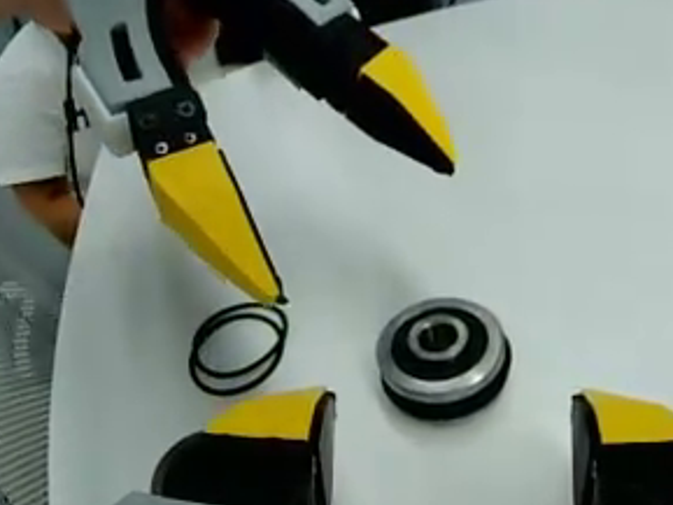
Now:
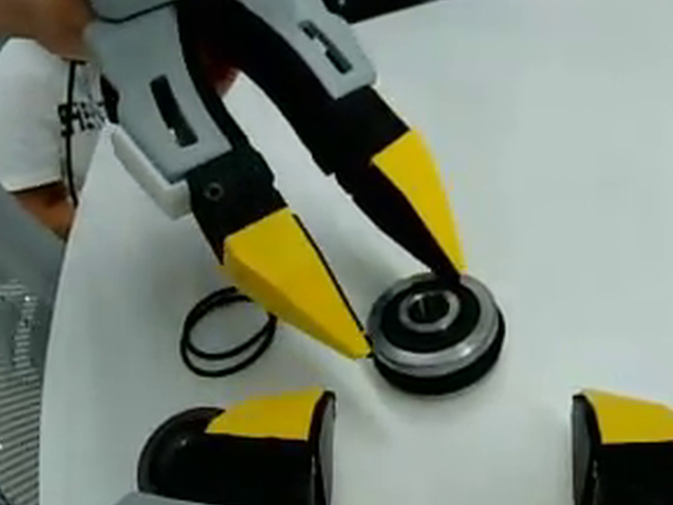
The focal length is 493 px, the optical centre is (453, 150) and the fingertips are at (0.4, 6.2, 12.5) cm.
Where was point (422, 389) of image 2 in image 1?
[431, 415]
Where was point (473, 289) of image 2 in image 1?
[482, 319]
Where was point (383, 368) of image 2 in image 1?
[391, 394]
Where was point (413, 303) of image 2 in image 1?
[422, 331]
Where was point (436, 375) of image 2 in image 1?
[445, 402]
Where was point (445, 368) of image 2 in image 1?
[454, 396]
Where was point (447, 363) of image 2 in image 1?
[455, 391]
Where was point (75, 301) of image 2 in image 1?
[81, 306]
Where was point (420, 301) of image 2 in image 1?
[429, 329]
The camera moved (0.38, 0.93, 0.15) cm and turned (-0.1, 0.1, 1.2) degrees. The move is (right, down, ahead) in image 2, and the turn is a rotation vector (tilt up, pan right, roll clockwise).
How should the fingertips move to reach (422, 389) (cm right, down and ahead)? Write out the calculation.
Same point in image 1: (431, 415)
Lens distortion: too large to triangulate
Depth ≈ 13.7 cm
Right of the camera ≈ -0.9 cm
Down from the camera ≈ 7.2 cm
Offset = (right, down, depth) - fingertips = (-0.9, 7.2, 13.7) - (0.4, 6.2, 12.5) = (-1.3, 1.0, 1.2) cm
Between the fingers? maybe
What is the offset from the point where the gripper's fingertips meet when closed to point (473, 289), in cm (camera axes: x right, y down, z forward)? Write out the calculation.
Same point in image 1: (482, 319)
Lens distortion: too large to triangulate
Depth ≈ 15.3 cm
Right of the camera = (x - centre x) * depth / focal length = (473 - 453) * 15.3 / 493 = 0.6 cm
Down from the camera = (y - centre y) * depth / focal length = (289 - 150) * 15.3 / 493 = 4.3 cm
Offset = (right, down, depth) - fingertips = (0.6, 4.3, 15.3) - (0.4, 6.2, 12.5) = (0.2, -1.9, 2.8) cm
Between the fingers? no
